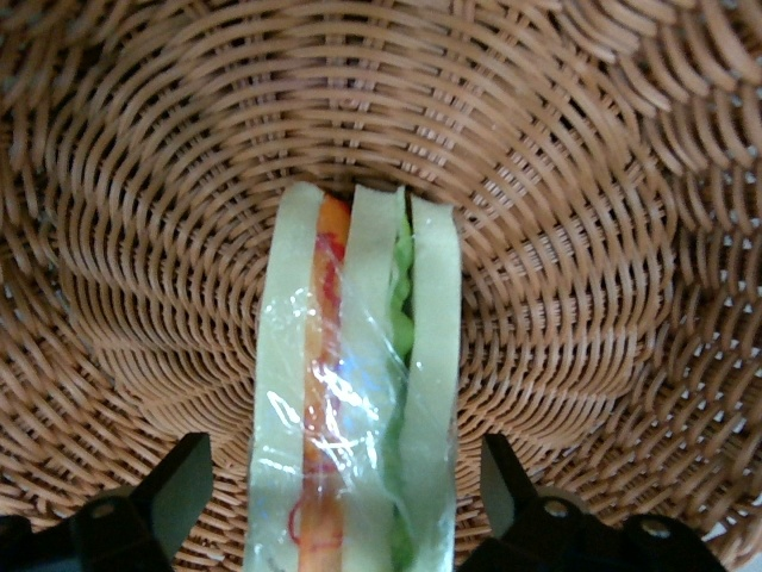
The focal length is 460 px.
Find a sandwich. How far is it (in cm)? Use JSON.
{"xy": [358, 393], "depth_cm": 10.8}
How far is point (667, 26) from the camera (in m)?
0.097
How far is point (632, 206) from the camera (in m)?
0.132
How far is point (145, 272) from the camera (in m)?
0.160
